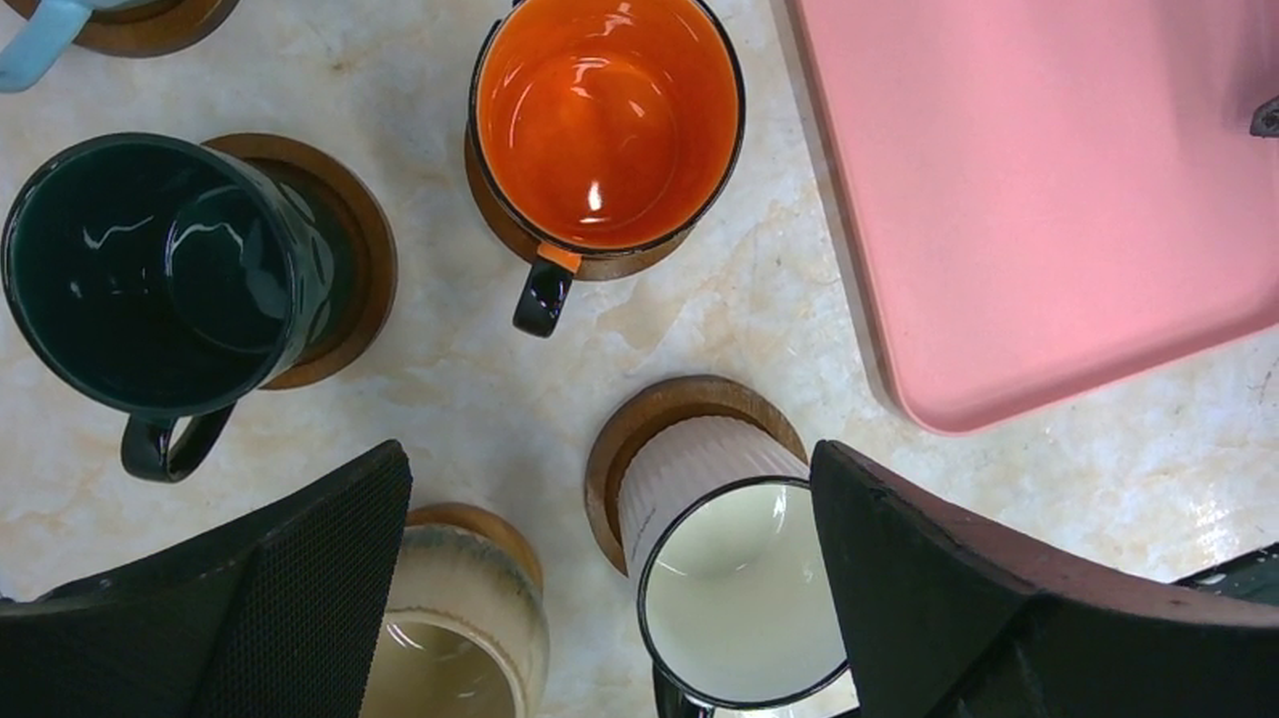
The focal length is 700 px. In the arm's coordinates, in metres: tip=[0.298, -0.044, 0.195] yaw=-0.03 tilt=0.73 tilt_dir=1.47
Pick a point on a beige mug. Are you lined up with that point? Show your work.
Beige mug: at (449, 667)
Going straight down, the gripper lands at: (585, 358)
Offset right in the image ≈ -0.065 m
Offset up in the image ≈ -0.143 m
Image right, in the arm's axes = (cos(yaw), sin(yaw)) = (cos(-0.03), sin(-0.03)) = (1.000, -0.030)
Image up, in the arm's axes = (-sin(yaw), cos(yaw)) = (0.030, 1.000)
Move = offset right × image right + offset up × image up = -0.065 × (1.000, -0.030) + (-0.143) × (0.030, 1.000) = (-0.069, -0.141) m
Goal = tip + move = (0.298, -0.044) + (-0.069, -0.141) = (0.229, -0.185) m
Distance to move = √((-0.069)² + (-0.141)²) = 0.157 m
Lined up (within 0.02 m)? 0.157 ≥ 0.02, so no
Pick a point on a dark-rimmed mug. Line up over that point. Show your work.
Dark-rimmed mug: at (609, 84)
Going straight down, the gripper lands at: (585, 358)
Offset right in the image ≈ 0.010 m
Offset up in the image ≈ 0.119 m
Image right, in the arm's axes = (cos(yaw), sin(yaw)) = (cos(-0.03), sin(-0.03)) = (1.000, -0.030)
Image up, in the arm's axes = (-sin(yaw), cos(yaw)) = (0.030, 1.000)
Move = offset right × image right + offset up × image up = 0.010 × (1.000, -0.030) + 0.119 × (0.030, 1.000) = (0.014, 0.119) m
Goal = tip + move = (0.298, -0.044) + (0.014, 0.119) = (0.312, 0.075) m
Distance to move = √(0.014² + 0.119²) = 0.120 m
Lined up to begin with (within 0.02 m)? 0.120 ≥ 0.02, so no
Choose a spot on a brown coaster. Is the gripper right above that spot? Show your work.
Brown coaster: at (675, 400)
Going straight down, the gripper lands at: (585, 358)
Offset right in the image ≈ 0.043 m
Offset up in the image ≈ -0.019 m
Image right, in the arm's axes = (cos(yaw), sin(yaw)) = (cos(-0.03), sin(-0.03)) = (1.000, -0.030)
Image up, in the arm's axes = (-sin(yaw), cos(yaw)) = (0.030, 1.000)
Move = offset right × image right + offset up × image up = 0.043 × (1.000, -0.030) + (-0.019) × (0.030, 1.000) = (0.042, -0.020) m
Goal = tip + move = (0.298, -0.044) + (0.042, -0.020) = (0.340, -0.064) m
Distance to move = √(0.042² + (-0.020)²) = 0.047 m
Lined up (within 0.02 m)? 0.047 ≥ 0.02, so no
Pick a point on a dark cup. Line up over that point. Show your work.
Dark cup: at (179, 261)
Going straight down, the gripper lands at: (585, 358)
Offset right in the image ≈ -0.168 m
Offset up in the image ≈ 0.045 m
Image right, in the arm's axes = (cos(yaw), sin(yaw)) = (cos(-0.03), sin(-0.03)) = (1.000, -0.030)
Image up, in the arm's axes = (-sin(yaw), cos(yaw)) = (0.030, 1.000)
Move = offset right × image right + offset up × image up = -0.168 × (1.000, -0.030) + 0.045 × (0.030, 1.000) = (-0.167, 0.050) m
Goal = tip + move = (0.298, -0.044) + (-0.167, 0.050) = (0.131, 0.006) m
Distance to move = √((-0.167)² + 0.050²) = 0.174 m
Lined up to begin with (within 0.02 m)? 0.174 ≥ 0.02, so no
